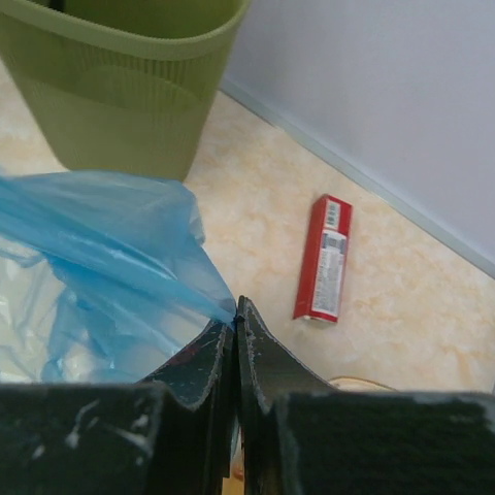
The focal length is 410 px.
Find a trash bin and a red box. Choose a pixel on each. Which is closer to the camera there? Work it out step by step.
Trash bin: pixel (118, 77), depth ≈ 33.8 cm
Red box: pixel (326, 248), depth ≈ 55.9 cm
Compare the depths: 33.8 < 55.9
Closer: trash bin
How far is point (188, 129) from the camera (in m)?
0.44
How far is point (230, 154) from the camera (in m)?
0.63
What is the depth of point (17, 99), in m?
0.58
